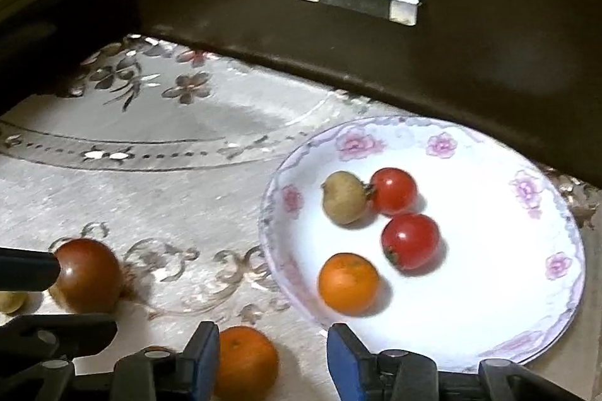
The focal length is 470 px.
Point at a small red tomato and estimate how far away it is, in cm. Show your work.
Pixel: (412, 238)
Edges: (408, 214), (412, 270)
Size in the image = sqrt((412 - 408)**2 + (270 - 214)**2) = 56 px
True size ~ 2.9 cm
Distance = focal length * true size / size in the image = 470 * 2.9 / 56 = 24.3 cm
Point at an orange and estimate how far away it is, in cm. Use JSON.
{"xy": [247, 372], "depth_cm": 19.4}
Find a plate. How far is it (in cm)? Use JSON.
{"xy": [503, 292], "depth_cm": 23.4}
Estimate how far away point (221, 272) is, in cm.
26.0
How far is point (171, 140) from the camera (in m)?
0.334
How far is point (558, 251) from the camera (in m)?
0.229
